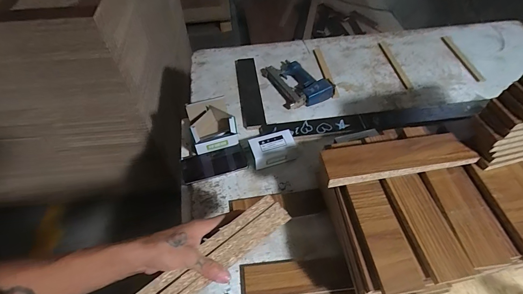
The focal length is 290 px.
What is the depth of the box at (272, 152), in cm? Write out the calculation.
Edges: (252, 155), (295, 143)
Physical size: about 11.3 cm
Size in the image = sqrt((295 - 252)^2 + (155 - 143)^2) = 45 px
Distance = focal length * physical size / size in the image = 290 * 11.3 / 45 = 72.8 cm
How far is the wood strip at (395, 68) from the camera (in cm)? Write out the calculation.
Edges: (380, 42), (410, 89)
Physical size: about 18.3 cm
Size in the image = sqrt((410 - 380)^2 + (89 - 42)^2) = 56 px
Distance = focal length * physical size / size in the image = 290 * 18.3 / 56 = 94.8 cm
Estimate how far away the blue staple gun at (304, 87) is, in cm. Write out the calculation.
Edges: (260, 70), (334, 93)
Physical size: about 23.5 cm
Size in the image = sqrt((334 - 260)^2 + (93 - 70)^2) = 77 px
Distance = focal length * physical size / size in the image = 290 * 23.5 / 77 = 88.5 cm
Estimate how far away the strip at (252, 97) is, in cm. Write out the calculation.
Edges: (243, 58), (255, 126)
Physical size: about 20.7 cm
Size in the image = sqrt((255 - 243)^2 + (126 - 58)^2) = 69 px
Distance = focal length * physical size / size in the image = 290 * 20.7 / 69 = 87.0 cm
